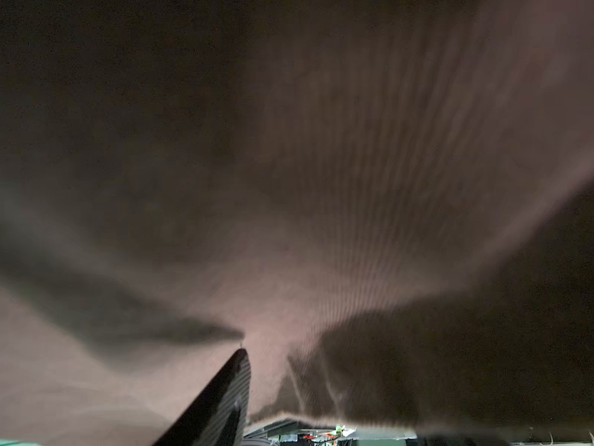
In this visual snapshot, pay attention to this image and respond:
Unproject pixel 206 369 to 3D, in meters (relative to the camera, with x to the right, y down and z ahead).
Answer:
(-0.041, 0.064, 0.124)

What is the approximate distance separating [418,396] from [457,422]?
0.89 inches

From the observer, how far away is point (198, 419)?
0.216ft

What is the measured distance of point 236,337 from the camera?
0.105 m

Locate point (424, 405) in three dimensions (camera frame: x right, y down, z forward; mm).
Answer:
(40, 54, 75)

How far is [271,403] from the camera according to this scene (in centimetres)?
14.8

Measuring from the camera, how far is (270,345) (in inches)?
4.25

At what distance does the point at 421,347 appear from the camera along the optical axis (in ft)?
0.300

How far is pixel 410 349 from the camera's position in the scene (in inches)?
3.70

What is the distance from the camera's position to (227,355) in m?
0.114

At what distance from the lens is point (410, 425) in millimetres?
103

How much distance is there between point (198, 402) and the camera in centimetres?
7.1

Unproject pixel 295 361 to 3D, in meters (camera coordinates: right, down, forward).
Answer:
(0.000, 0.059, 0.115)
